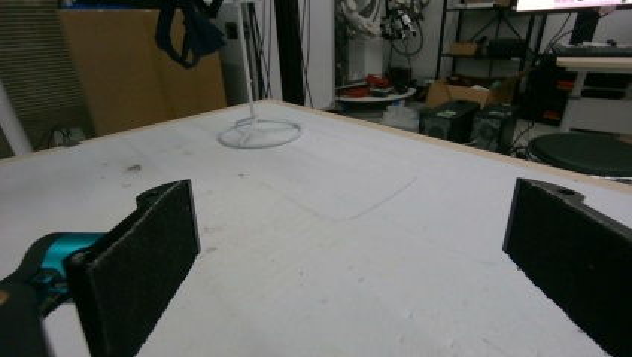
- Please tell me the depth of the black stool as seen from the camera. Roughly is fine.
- ~95 cm.
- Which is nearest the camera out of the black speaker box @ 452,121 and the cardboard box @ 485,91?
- The black speaker box.
